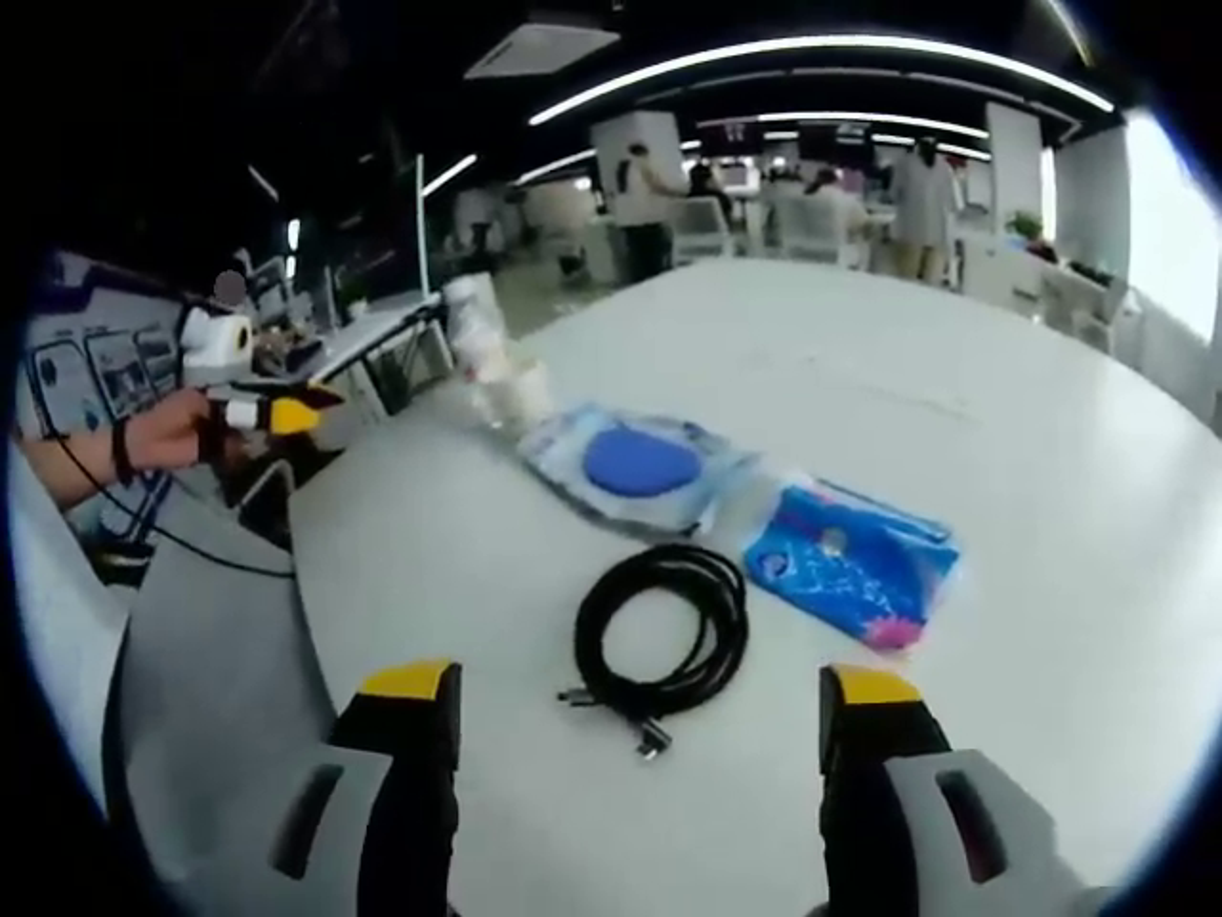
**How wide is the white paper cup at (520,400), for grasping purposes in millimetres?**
I'd put it at 63 mm.

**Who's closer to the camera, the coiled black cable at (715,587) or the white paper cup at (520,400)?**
The coiled black cable is nearer the lens.

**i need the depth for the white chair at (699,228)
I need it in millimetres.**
Around 2445 mm.

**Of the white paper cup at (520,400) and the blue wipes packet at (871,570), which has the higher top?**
It's the white paper cup.

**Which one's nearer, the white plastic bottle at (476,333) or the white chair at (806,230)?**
The white plastic bottle, by the look of it.

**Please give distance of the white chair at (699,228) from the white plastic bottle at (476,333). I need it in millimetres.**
My estimate is 2691 mm.

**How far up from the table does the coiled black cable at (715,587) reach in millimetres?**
Its top is 15 mm up.

